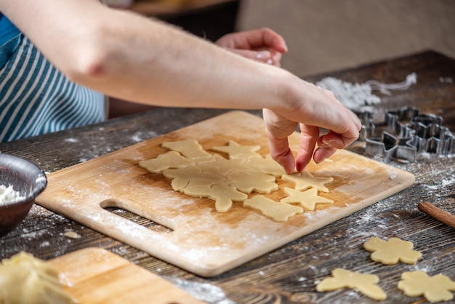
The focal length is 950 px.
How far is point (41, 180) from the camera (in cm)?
93.5
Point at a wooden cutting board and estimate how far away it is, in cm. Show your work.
Pixel: (199, 216)
Edge pixels: (39, 201), (411, 184)
Size in the image = √((411 − 39)² + (201 − 184)²) = 372 px
Actual size ≈ 40.1 cm
Depth = focal length × actual size ÷ size in the image = 950 × 40.1 ÷ 372 = 102.4 cm
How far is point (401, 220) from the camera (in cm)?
103.1
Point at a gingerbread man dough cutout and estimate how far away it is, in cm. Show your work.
Pixel: (352, 283)
Edge pixels: (322, 280), (385, 293)
Size in the image = √((385 − 322)² + (293 − 280)²) = 64 px
Actual size ≈ 6.2 cm
Depth = focal length × actual size ÷ size in the image = 950 × 6.2 ÷ 64 = 92.0 cm
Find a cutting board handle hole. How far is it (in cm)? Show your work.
Pixel: (138, 219)
Edge pixels: (102, 206), (171, 231)
Size in the image = √((171 − 102)² + (231 − 206)²) = 73 px
Actual size ≈ 7.9 cm
Depth = focal length × actual size ÷ size in the image = 950 × 7.9 ÷ 73 = 102.8 cm
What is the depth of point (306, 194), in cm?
105.4
